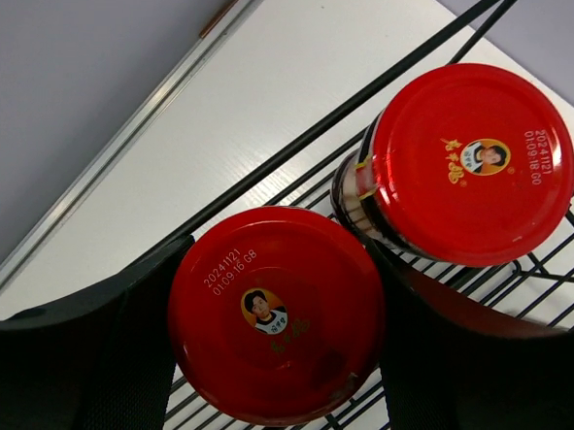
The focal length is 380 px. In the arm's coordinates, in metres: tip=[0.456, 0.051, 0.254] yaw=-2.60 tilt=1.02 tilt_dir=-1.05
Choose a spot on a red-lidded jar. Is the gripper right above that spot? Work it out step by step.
Red-lidded jar: at (277, 318)
Going straight down, the gripper lands at: (279, 244)
Error right in the picture ≈ 0.000 m
Error up in the picture ≈ -0.022 m
Picture right, in the arm's axes = (cos(yaw), sin(yaw)) = (cos(-2.60), sin(-2.60)) = (-0.857, -0.516)
Picture up, in the arm's axes = (-sin(yaw), cos(yaw)) = (0.516, -0.857)
Move = error right * picture right + error up * picture up = 0.000 * (-0.857, -0.516) + (-0.022) * (0.516, -0.857) = (-0.011, 0.019) m
New position = tip + move = (0.456, 0.051) + (-0.011, 0.019) = (0.445, 0.070) m
Distance to move = sqrt((-0.011)^2 + 0.019^2) = 0.022 m
Lined up (within 0.02 m)? 0.022 >= 0.02, so no
